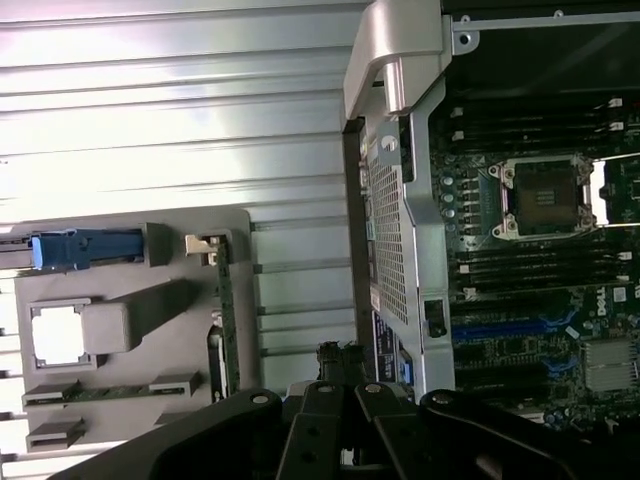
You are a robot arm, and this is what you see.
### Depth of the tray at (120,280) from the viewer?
36.0 cm

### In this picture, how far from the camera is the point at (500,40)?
21.8 cm

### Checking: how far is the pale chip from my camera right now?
34.4 cm

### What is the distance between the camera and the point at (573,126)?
35.3 cm

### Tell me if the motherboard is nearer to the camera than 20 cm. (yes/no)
no

